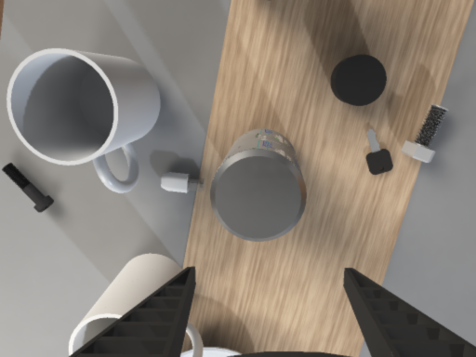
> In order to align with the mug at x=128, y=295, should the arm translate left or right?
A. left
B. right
A. left
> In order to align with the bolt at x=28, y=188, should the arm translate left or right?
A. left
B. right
A. left
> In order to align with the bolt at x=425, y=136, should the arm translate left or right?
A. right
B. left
A. right
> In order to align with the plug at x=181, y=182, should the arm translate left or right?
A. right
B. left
B. left
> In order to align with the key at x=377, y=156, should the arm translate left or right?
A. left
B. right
B. right
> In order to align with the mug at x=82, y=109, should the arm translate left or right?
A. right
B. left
B. left
